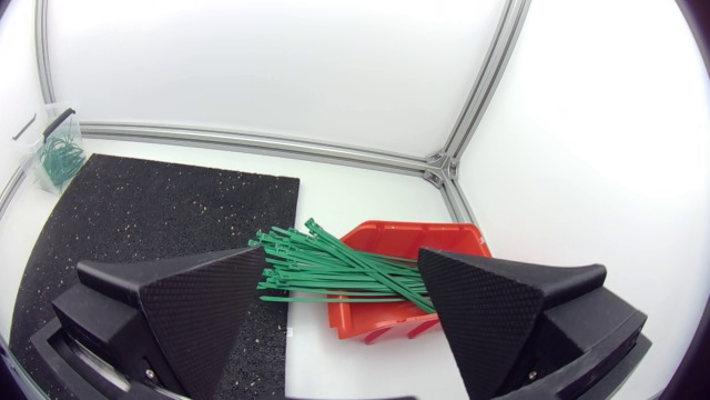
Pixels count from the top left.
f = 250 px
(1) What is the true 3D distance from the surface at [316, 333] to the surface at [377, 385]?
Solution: 11.9cm
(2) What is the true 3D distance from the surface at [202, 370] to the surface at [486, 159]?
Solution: 58.8cm
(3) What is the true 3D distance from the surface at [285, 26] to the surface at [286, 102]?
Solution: 17.8cm
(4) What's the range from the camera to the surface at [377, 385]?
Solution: 27.3cm
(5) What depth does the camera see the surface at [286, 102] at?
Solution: 54.0cm
